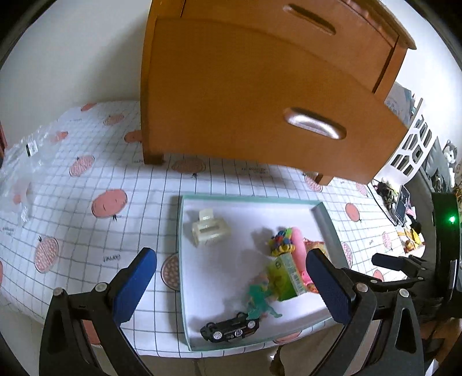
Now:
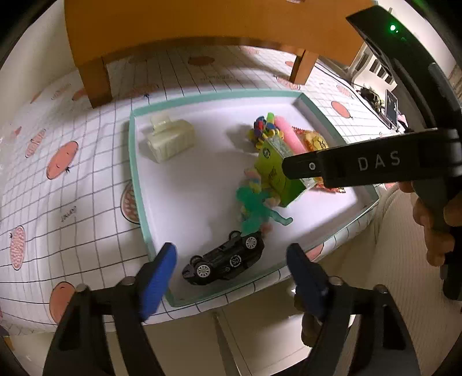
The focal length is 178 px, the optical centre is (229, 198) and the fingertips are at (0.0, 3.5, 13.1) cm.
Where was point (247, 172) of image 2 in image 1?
[261, 274]
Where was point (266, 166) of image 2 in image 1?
[275, 272]
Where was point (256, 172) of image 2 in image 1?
[267, 277]
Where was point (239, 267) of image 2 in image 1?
[239, 337]
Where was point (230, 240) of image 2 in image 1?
[237, 318]
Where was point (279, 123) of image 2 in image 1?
[294, 236]
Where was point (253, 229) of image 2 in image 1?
[255, 317]
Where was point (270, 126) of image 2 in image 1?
[286, 241]
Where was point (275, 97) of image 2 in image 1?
[298, 204]
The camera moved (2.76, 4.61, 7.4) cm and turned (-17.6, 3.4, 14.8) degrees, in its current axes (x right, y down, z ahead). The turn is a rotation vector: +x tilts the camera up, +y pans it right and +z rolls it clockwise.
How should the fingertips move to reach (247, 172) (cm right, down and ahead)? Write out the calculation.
Same point in image 1: (261, 274)
Lens distortion: too large to triangulate
Depth: about 17.4 cm
Right of the camera = (x - centre x) * depth / focal length = (247 - 229) * 17.4 / 178 = 1.8 cm
Down from the camera = (y - centre y) * depth / focal length = (172 - 198) * 17.4 / 178 = -2.5 cm
Offset = (right, down, depth) - fingertips = (1.8, -2.5, 17.4) - (0.0, 3.5, 13.1) = (1.8, -6.0, 4.3) cm
Between the fingers? no
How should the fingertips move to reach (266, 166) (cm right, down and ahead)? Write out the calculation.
Same point in image 1: (275, 272)
Lens distortion: too large to triangulate
Depth: about 18.0 cm
Right of the camera = (x - centre x) * depth / focal length = (266 - 229) * 18.0 / 178 = 3.7 cm
Down from the camera = (y - centre y) * depth / focal length = (166 - 198) * 18.0 / 178 = -3.2 cm
Offset = (right, down, depth) - fingertips = (3.7, -3.2, 18.0) - (0.0, 3.5, 13.1) = (3.7, -6.7, 4.9) cm
Between the fingers? no
